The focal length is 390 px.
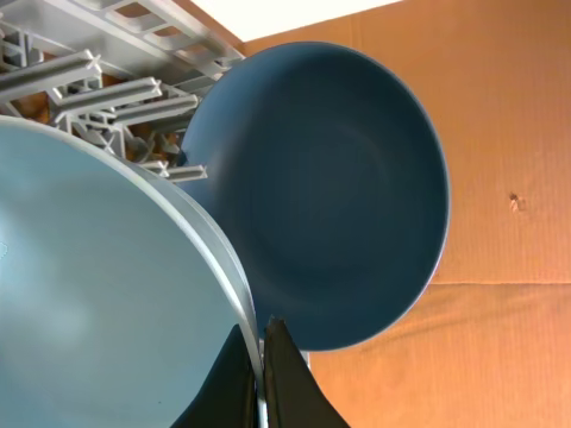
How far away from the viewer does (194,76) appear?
364 millimetres

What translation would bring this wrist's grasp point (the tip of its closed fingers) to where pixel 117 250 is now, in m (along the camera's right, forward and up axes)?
(-0.043, 0.021, 0.023)

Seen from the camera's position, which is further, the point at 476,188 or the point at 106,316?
the point at 476,188

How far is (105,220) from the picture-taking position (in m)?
0.111

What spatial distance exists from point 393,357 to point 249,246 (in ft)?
1.331

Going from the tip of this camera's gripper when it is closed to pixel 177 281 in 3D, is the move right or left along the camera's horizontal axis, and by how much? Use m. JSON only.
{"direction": "left", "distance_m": 0.023}

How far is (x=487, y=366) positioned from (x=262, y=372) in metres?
0.611

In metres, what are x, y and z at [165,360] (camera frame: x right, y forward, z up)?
(-0.040, 0.126, -0.049)

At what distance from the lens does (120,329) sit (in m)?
0.125

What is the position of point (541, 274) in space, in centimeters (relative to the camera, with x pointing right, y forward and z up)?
(33.8, 54.4, -8.0)

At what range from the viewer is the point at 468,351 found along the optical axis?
581 millimetres

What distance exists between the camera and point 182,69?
344mm

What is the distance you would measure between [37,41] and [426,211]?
0.871 feet

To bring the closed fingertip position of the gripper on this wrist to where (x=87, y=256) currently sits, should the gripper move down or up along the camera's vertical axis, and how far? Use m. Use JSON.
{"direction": "up", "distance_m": 0.021}

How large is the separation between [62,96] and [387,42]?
0.465 m

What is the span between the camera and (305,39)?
602 mm

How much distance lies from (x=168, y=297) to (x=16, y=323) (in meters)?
0.057

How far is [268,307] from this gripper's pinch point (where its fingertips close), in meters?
0.204

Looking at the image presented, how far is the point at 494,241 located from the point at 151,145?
0.471 metres

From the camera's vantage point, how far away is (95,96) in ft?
0.834

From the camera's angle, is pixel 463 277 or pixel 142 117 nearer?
pixel 142 117

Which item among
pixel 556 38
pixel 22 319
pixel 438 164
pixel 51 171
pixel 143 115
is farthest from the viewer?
pixel 556 38

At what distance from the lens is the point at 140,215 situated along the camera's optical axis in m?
0.107

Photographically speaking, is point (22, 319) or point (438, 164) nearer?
point (22, 319)

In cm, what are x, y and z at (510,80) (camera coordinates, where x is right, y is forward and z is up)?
(29.2, 52.9, 17.5)

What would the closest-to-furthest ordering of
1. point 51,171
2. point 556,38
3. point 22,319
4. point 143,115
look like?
1. point 51,171
2. point 22,319
3. point 143,115
4. point 556,38

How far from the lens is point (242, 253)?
0.314 m
